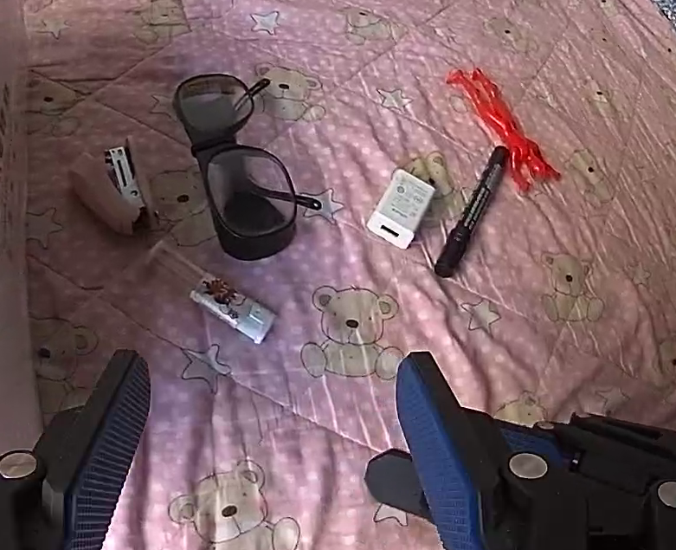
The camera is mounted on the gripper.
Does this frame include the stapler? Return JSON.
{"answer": true}

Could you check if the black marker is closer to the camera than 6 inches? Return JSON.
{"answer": false}

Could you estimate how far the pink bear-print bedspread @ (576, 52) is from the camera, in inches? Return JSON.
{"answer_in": 21.4}

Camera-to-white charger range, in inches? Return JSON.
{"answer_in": 13.4}

